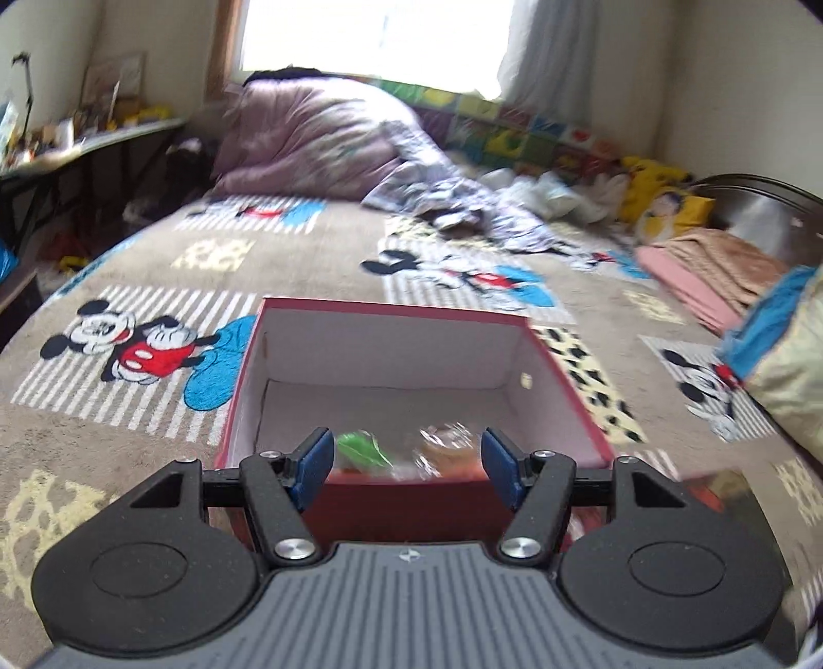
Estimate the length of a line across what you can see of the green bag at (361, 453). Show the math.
Real size ≈ 3.1 cm
Edges: (347, 463), (377, 443)
Apparent size = √((377 - 347)² + (463 - 443)²) = 36 px
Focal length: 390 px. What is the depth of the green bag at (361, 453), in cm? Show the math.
Distance from the camera = focal length · real size / apparent size = 390 · 3.1 / 36 = 33.6 cm
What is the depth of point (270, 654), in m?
0.036
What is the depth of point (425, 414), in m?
0.412
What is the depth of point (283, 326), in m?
0.372
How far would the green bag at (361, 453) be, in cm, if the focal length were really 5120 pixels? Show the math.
Distance from the camera = focal length · real size / apparent size = 5120 · 3.1 / 36 = 440.9 cm
